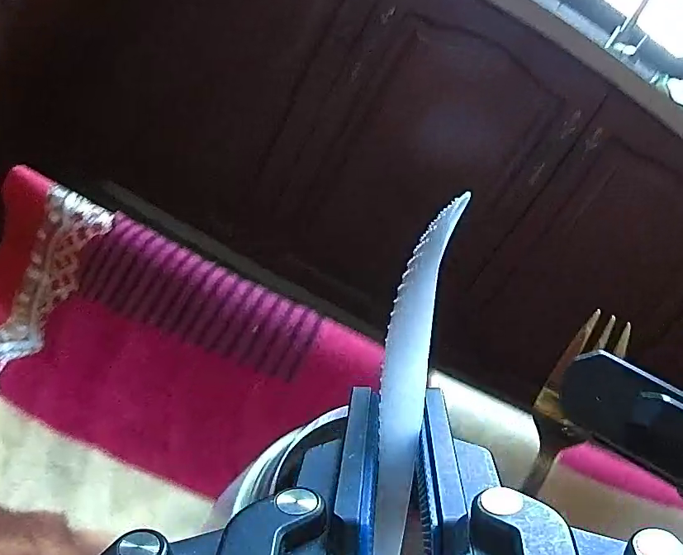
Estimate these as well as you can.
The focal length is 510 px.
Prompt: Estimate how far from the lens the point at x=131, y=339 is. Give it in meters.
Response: 0.250 m

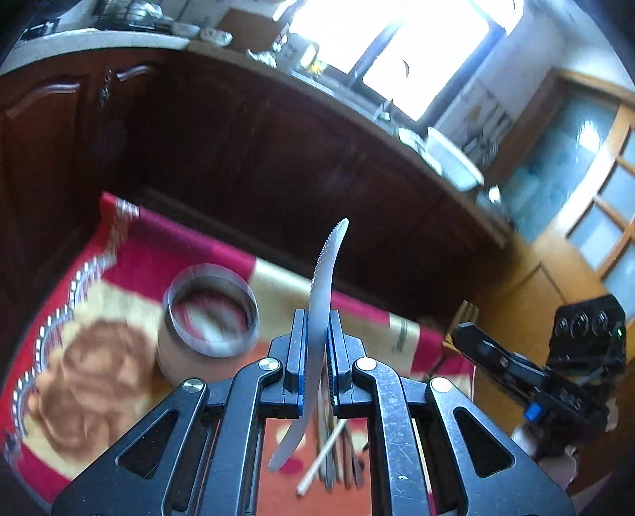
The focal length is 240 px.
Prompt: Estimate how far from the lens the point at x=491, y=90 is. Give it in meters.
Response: 0.957 m

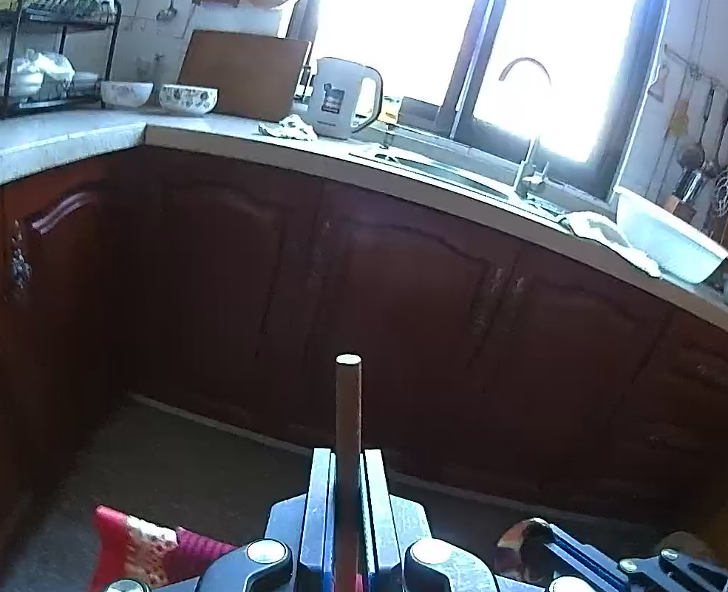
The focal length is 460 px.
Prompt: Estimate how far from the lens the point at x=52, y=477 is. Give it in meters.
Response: 0.771 m

